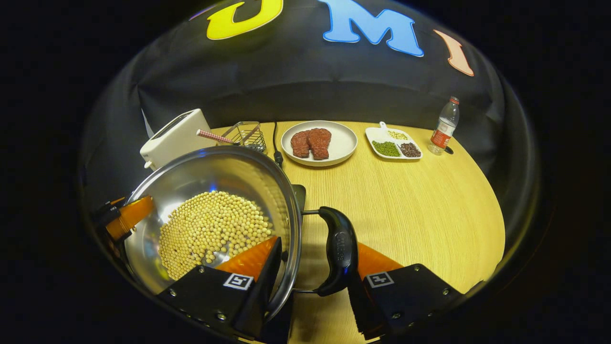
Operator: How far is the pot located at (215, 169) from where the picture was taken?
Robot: 19.5 centimetres
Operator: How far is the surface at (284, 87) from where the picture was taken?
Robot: 41.7 centimetres
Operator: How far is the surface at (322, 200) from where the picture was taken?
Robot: 29.5 centimetres
